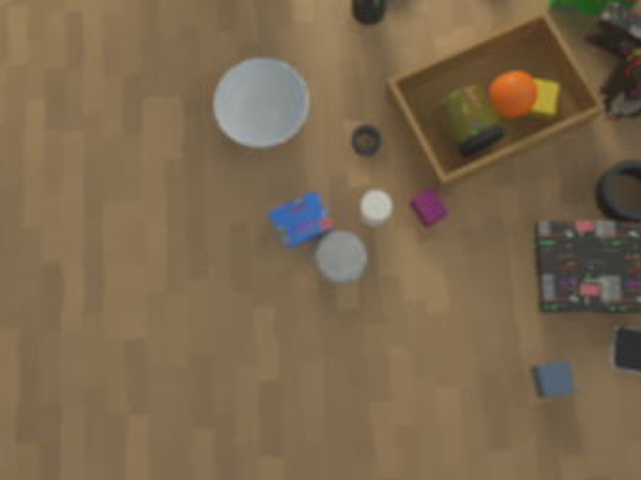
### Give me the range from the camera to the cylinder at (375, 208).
1.30 m.

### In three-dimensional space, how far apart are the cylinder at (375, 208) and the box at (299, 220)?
0.13 m.

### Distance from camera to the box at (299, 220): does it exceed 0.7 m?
Yep.

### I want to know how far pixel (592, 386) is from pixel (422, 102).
0.54 m.

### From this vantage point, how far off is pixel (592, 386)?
1.29 m.

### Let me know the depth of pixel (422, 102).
1.39 m.

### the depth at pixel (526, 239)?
1.34 m.

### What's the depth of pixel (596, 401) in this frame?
1.29 m.

